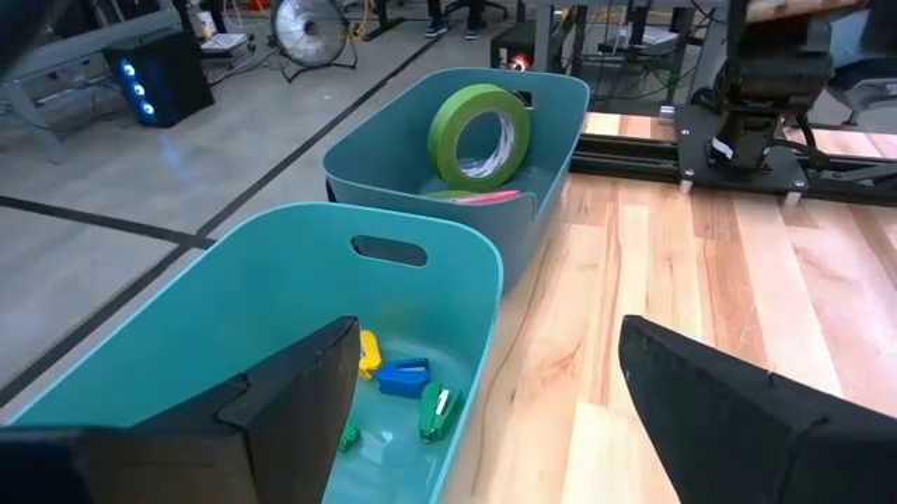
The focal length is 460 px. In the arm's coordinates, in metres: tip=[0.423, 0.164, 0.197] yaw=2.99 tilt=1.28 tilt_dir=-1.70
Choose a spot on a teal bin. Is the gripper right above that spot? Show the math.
Teal bin: pixel (281, 266)
Where the gripper would land: below the image
Gap right in the image: about -0.147 m
Gap up in the image: about 0.189 m
Image right, in the arm's axes = (cos(yaw), sin(yaw)) = (cos(2.99), sin(2.99)) = (-0.989, 0.151)
Image up, in the arm's axes = (-sin(yaw), cos(yaw)) = (-0.151, -0.989)
Move = gap right * image right + gap up * image up = -0.147 * (-0.989, 0.151) + 0.189 * (-0.151, -0.989) = (0.117, -0.209) m
New position = tip + move = (0.423, 0.164) + (0.117, -0.209) = (0.540, -0.045) m
Distance to move = sqrt(0.117^2 + (-0.209)^2) = 0.240 m
Lined up (within 0.02 m)? 0.240 >= 0.02, so no
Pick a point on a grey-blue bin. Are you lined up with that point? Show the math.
Grey-blue bin: pixel (562, 104)
Where the gripper would land: below the image
Gap right in the image: about 0.103 m
Gap up in the image: about 0.419 m
Image right, in the arm's axes = (cos(yaw), sin(yaw)) = (cos(2.99), sin(2.99)) = (-0.989, 0.151)
Image up, in the arm's axes = (-sin(yaw), cos(yaw)) = (-0.151, -0.989)
Move = gap right * image right + gap up * image up = 0.103 * (-0.989, 0.151) + 0.419 * (-0.151, -0.989) = (-0.165, -0.399) m
New position = tip + move = (0.423, 0.164) + (-0.165, -0.399) = (0.258, -0.235) m
Distance to move = sqrt((-0.165)^2 + (-0.399)^2) = 0.432 m
Lined up (within 0.02 m)? 0.432 >= 0.02, so no
